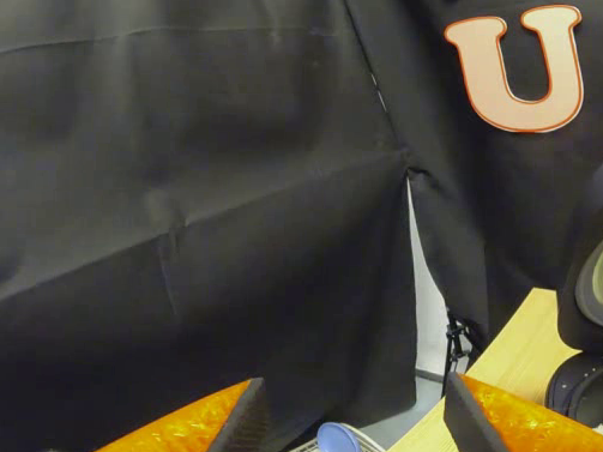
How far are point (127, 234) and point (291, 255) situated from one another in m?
0.332

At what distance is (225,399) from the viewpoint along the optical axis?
0.126m

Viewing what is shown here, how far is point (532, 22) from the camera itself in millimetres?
588

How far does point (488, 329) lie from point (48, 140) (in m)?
1.261

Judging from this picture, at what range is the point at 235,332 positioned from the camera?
0.694 metres

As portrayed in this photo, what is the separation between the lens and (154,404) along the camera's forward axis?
1.948 ft

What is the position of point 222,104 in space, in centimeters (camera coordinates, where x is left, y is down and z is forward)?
(14.7, -24.6, 65.1)

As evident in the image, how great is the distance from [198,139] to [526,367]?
0.709 m

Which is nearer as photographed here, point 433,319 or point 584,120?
point 584,120

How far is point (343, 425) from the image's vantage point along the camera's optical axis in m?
1.117

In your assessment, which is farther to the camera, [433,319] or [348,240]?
[433,319]

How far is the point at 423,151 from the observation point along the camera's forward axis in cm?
98.4

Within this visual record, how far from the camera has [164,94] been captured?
57.0 centimetres

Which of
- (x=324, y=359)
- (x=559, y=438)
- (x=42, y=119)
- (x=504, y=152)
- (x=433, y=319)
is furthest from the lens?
(x=433, y=319)

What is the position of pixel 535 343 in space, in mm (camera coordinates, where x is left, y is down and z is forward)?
(-421, 248, 575)

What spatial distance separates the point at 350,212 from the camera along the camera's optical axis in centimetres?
86.9

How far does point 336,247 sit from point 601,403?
650 mm

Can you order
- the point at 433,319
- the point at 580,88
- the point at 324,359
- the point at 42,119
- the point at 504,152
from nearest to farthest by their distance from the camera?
the point at 42,119
the point at 580,88
the point at 504,152
the point at 324,359
the point at 433,319

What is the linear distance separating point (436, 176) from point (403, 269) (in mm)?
330

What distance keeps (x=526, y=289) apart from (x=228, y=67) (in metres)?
0.959

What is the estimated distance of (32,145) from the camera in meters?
0.436

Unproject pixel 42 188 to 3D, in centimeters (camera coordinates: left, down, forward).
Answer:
(36.5, -5.7, 44.7)

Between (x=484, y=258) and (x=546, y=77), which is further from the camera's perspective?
(x=484, y=258)
